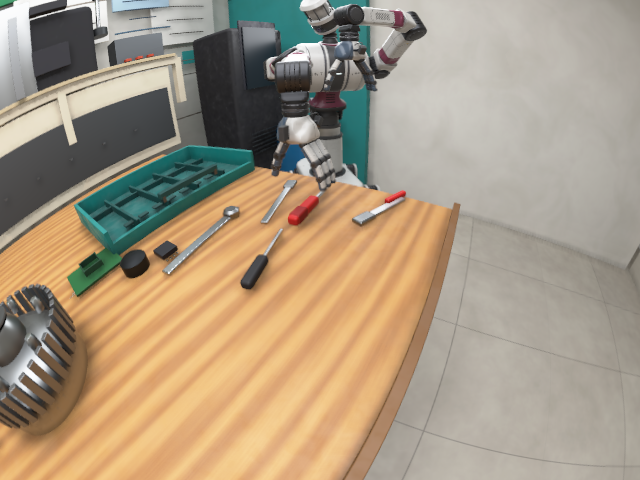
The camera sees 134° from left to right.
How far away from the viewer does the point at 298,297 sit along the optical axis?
0.488 m

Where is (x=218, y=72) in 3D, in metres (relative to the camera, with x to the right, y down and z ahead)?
(-0.680, -1.122, 1.515)

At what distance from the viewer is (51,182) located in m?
0.928

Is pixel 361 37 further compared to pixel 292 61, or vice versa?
pixel 361 37

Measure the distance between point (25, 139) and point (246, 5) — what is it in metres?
2.197

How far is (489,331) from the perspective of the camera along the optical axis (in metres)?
1.192

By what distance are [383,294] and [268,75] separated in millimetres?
963

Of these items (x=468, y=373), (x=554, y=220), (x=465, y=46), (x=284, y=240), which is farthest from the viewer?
(x=554, y=220)

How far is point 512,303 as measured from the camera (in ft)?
4.324

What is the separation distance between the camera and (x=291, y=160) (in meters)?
2.119

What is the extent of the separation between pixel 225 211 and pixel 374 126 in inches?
70.78

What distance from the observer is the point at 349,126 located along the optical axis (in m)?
2.147

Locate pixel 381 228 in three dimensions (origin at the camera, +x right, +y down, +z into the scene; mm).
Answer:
(150, -28, 657)

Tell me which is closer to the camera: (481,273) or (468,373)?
(468,373)

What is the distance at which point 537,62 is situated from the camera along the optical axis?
1167mm

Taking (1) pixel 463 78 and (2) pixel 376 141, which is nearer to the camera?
(1) pixel 463 78

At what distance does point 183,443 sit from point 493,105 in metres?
2.271

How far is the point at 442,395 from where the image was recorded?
96.1 cm

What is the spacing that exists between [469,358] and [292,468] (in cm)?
115.5

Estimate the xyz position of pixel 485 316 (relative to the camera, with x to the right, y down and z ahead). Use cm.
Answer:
(90.5, 41.8, 127.4)

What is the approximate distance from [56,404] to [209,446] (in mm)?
278

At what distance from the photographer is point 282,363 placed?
37.9 centimetres

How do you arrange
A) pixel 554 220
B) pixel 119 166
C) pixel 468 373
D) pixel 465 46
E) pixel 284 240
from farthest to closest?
pixel 554 220, pixel 465 46, pixel 119 166, pixel 468 373, pixel 284 240
